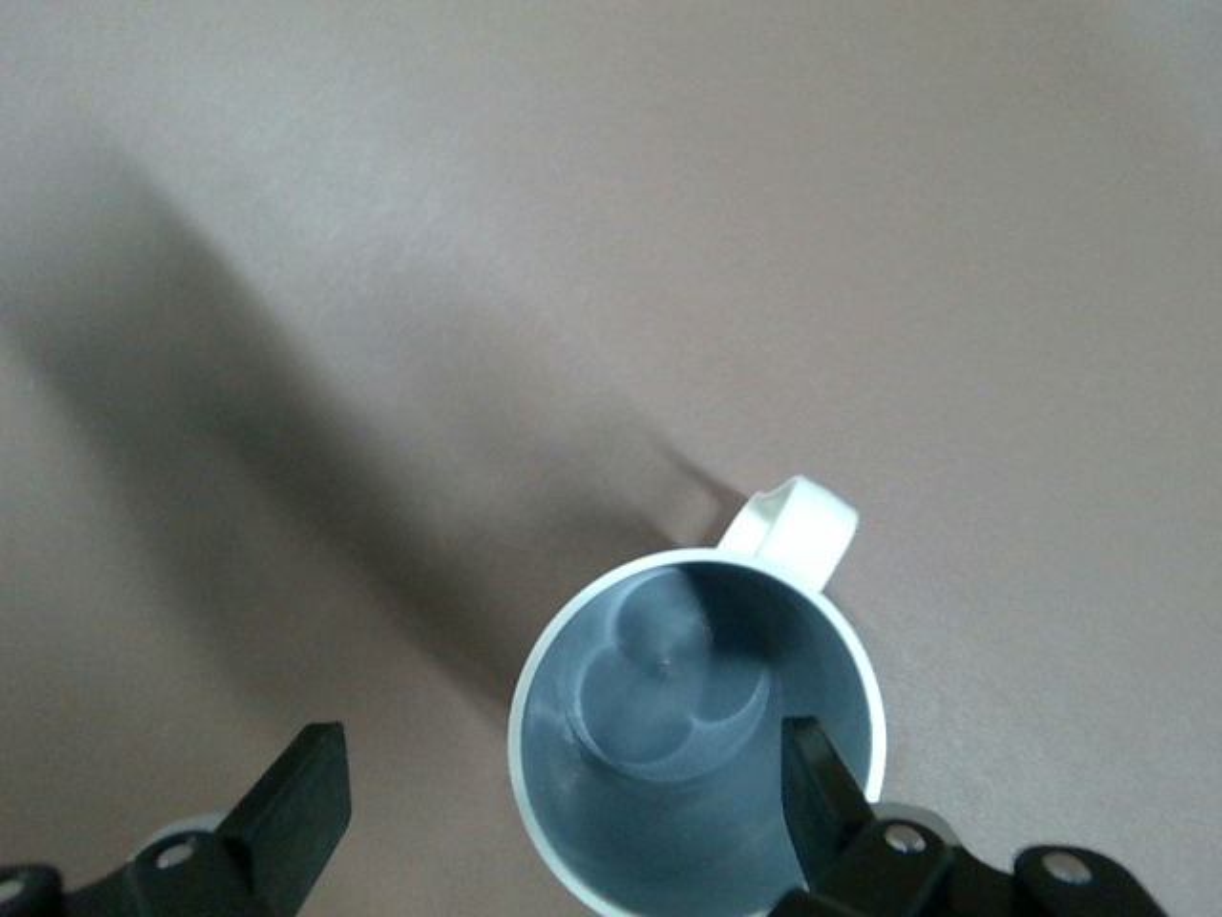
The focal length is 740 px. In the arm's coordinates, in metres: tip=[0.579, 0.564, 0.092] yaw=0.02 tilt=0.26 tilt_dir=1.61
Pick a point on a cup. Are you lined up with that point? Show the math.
Cup: at (659, 682)
Where the gripper would land: (582, 679)
Offset right in the image ≈ 0.026 m
Offset up in the image ≈ -0.002 m
Image right, in the arm's axes = (cos(yaw), sin(yaw)) = (cos(0.02), sin(0.02)) = (1.000, 0.020)
Image up, in the arm's axes = (-sin(yaw), cos(yaw)) = (-0.020, 1.000)
Move = offset right × image right + offset up × image up = 0.026 × (1.000, 0.020) + (-0.002) × (-0.020, 1.000) = (0.026, -0.001) m
Goal = tip + move = (0.579, 0.564) + (0.026, -0.001) = (0.605, 0.563) m
Distance to move = √(0.026² + (-0.001)²) = 0.026 m
Lined up (within 0.02 m)? 0.026 ≥ 0.02, so no
